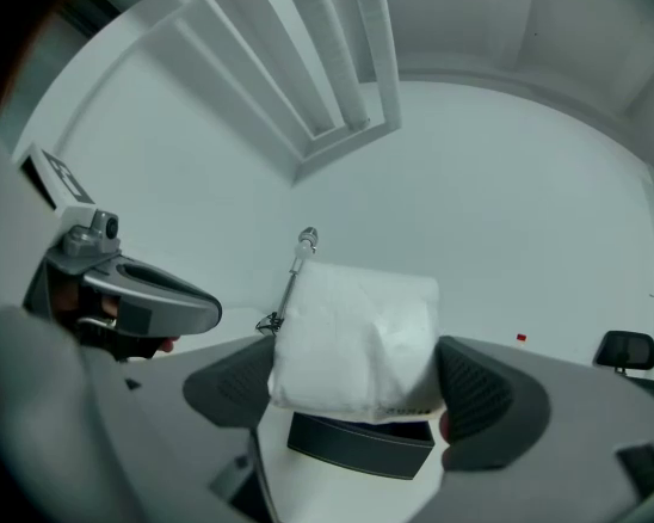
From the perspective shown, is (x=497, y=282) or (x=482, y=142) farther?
(x=482, y=142)

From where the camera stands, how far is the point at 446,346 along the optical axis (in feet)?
0.230

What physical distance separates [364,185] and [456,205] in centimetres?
42.8

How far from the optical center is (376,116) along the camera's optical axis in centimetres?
86.0

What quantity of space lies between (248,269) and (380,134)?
991 millimetres

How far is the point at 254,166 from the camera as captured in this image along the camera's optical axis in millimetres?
751

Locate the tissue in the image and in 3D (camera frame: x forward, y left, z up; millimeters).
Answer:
(355, 331), at (82, -13, -33)

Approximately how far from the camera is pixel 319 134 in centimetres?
100.6

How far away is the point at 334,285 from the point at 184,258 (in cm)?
70.9

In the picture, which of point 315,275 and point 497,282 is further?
point 497,282

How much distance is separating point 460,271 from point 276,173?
3.164 ft

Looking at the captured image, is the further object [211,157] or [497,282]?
[211,157]

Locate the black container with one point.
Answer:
[351,445]

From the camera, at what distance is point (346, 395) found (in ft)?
0.238

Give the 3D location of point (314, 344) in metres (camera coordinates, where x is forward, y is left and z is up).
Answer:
(0.083, 0.006, -0.039)

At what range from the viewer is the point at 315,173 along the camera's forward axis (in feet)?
3.091

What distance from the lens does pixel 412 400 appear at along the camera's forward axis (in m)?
0.065

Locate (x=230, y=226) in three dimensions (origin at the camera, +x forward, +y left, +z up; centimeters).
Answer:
(72.6, 41.2, 14.4)

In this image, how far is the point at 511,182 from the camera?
19.86 inches
